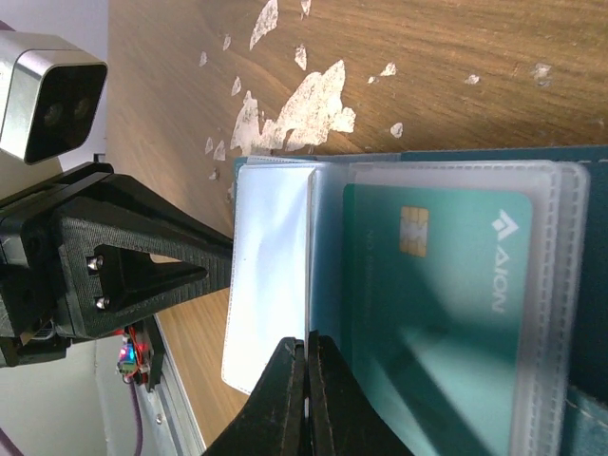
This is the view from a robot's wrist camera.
### Report the depth difference of point [338, 117] with respect to point [568, 104]. [mm]
55

### Using depth, how far is point [450, 271] from point [321, 374] in mm?
34

### Find the distance between point [321, 374] and the camera. [mm]
72

### Point [450, 271] is how far from the camera in mm?
78

### Find the depth of point [542, 252]. [mm]
62

### Camera-to-point [149, 420] range in mm?
399

